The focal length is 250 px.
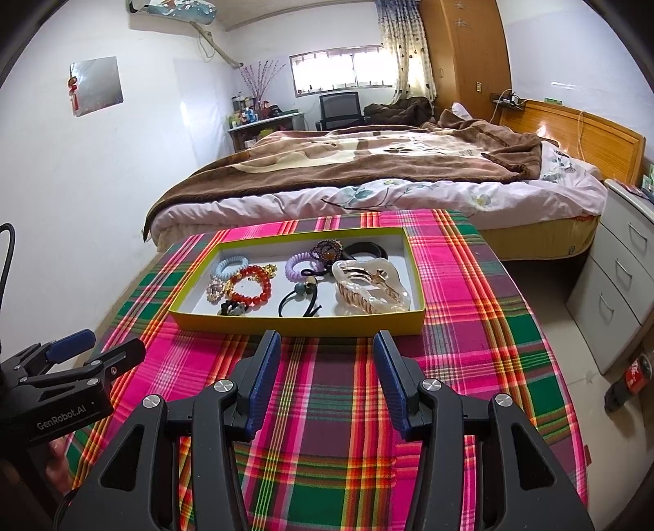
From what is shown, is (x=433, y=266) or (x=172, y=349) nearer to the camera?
(x=172, y=349)

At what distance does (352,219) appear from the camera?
16.74 inches

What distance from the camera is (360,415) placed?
17.2cm

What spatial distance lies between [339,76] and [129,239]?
8.606ft

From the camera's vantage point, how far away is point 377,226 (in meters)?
0.395

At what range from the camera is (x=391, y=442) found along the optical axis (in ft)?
0.491

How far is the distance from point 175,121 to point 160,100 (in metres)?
0.249

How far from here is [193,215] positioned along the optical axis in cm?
74.0

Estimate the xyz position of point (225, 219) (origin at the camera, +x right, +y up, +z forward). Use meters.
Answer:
(-0.316, 0.173, 0.740)

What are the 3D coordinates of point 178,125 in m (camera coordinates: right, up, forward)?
(-1.180, 1.199, 1.510)

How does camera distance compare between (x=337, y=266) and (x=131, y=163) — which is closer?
(x=337, y=266)

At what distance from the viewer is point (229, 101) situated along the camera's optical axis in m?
2.167

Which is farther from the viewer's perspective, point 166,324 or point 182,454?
point 166,324

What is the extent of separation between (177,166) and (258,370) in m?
2.061

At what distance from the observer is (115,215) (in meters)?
1.073

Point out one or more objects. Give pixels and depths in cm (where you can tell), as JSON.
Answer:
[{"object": "yellow tray", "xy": [294, 325], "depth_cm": 22.9}, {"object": "black hair tie", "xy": [299, 304]}, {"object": "purple coil tie", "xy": [301, 264]}]

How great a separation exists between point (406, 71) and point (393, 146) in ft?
5.764

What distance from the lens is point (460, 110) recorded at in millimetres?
1487
